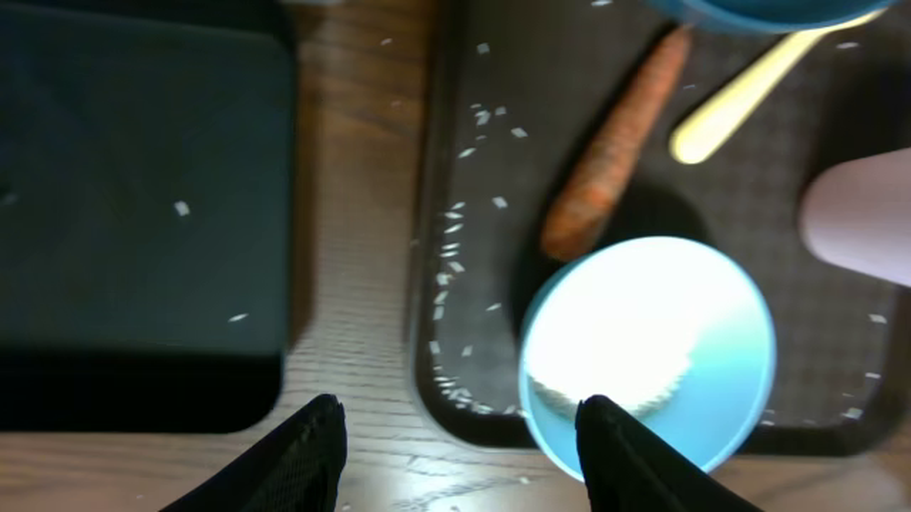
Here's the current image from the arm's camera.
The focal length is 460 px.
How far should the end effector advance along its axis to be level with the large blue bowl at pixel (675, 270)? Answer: About 129 mm.
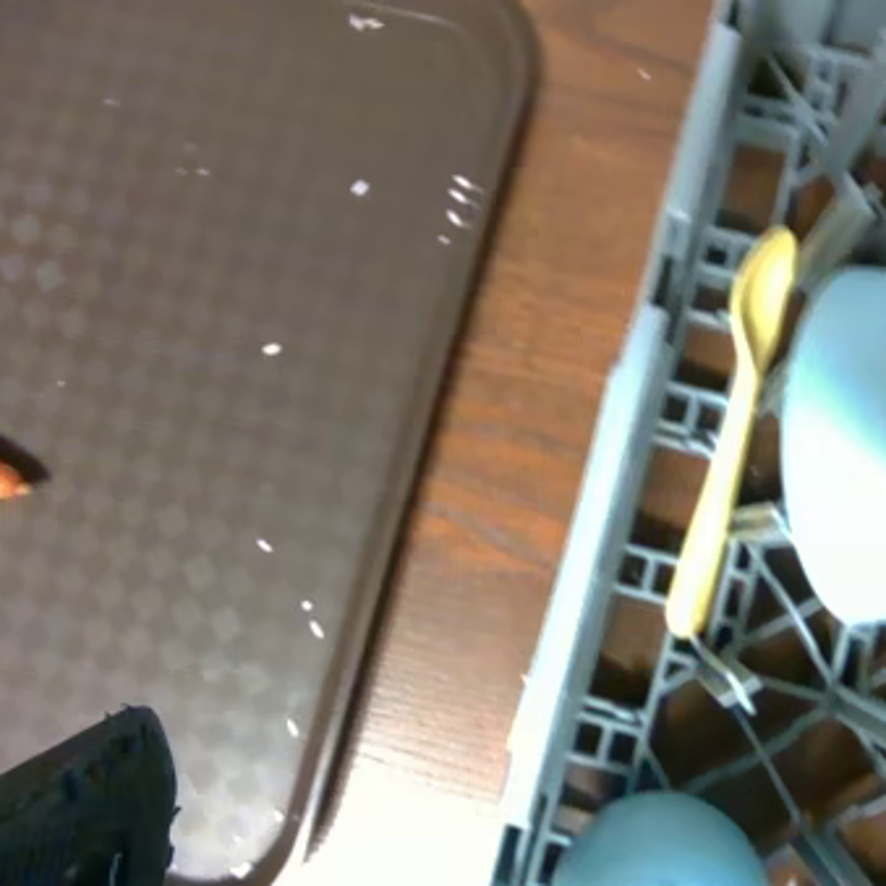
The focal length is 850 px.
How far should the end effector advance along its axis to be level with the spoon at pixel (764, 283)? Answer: About 252 mm.
